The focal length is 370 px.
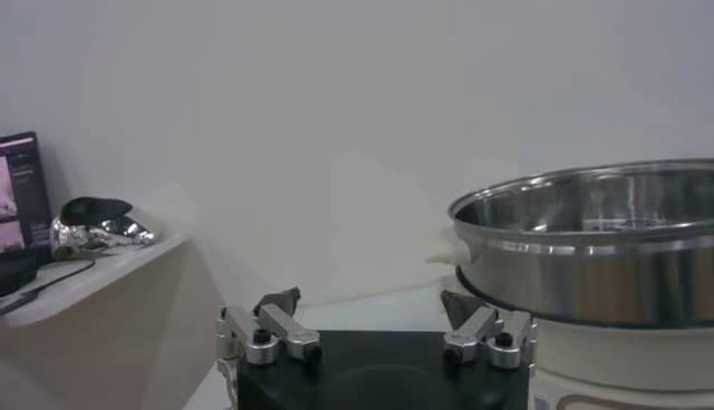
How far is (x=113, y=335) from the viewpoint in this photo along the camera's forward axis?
80.3 cm

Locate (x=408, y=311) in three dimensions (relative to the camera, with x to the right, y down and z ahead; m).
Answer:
(0.090, 0.189, 0.661)

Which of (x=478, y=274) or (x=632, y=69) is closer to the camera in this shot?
(x=478, y=274)

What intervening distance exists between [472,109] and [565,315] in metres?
0.482

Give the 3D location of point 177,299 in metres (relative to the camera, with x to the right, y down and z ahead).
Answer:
(-0.385, 0.197, 0.778)

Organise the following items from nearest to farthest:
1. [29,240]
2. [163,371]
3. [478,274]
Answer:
1. [478,274]
2. [29,240]
3. [163,371]

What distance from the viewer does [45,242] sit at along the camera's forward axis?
0.718 meters

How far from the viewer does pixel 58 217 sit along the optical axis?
662mm

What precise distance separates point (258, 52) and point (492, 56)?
43.3 cm

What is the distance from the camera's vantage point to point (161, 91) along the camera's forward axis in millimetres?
703

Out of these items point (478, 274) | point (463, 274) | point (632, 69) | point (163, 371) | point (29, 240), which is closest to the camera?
point (478, 274)

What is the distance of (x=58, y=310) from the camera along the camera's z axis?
446 millimetres

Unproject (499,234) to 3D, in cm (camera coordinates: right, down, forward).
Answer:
(11.9, 2.4, 31.1)

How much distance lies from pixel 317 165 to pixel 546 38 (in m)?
0.479

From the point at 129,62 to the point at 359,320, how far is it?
65.3cm

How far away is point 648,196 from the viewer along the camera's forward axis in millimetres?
444

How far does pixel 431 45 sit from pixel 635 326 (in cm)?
56.1

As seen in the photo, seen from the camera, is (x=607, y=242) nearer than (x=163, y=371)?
Yes

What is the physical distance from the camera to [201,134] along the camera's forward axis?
71.4 cm

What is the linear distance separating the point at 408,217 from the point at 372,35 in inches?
13.71

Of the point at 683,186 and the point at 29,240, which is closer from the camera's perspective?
the point at 683,186

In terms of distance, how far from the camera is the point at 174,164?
726mm

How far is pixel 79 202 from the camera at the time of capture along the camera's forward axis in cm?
67.5
